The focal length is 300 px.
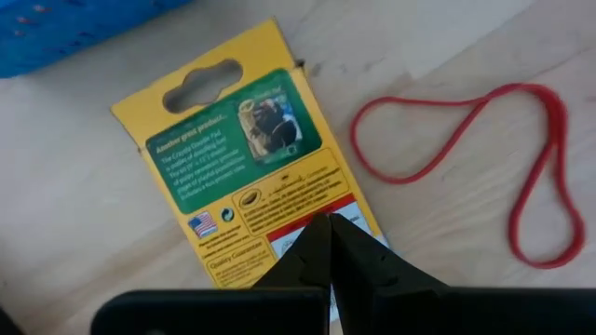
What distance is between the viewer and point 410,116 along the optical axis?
0.119 metres

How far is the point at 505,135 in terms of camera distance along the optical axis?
0.118m

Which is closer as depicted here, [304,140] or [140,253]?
[304,140]

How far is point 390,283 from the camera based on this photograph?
5.9 cm

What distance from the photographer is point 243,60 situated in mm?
105

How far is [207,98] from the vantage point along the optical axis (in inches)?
4.36

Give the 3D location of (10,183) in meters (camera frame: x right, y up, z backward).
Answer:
(-0.125, -0.006, -0.129)

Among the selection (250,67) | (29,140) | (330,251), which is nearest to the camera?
(330,251)

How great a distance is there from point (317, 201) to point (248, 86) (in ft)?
0.161

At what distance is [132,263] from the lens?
133mm

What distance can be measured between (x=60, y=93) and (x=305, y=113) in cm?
10.2

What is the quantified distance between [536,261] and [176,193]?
150mm

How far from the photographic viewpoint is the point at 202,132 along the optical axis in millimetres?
111

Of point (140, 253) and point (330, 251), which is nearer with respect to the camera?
point (330, 251)

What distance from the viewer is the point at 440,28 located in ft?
0.373

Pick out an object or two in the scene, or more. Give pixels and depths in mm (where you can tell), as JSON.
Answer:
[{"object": "red rubber band", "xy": [558, 115]}, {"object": "yellow-and-green packet", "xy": [251, 177], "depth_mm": 113}]

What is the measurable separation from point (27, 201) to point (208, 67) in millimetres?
104

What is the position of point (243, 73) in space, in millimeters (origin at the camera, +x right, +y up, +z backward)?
(-20, 34, -106)
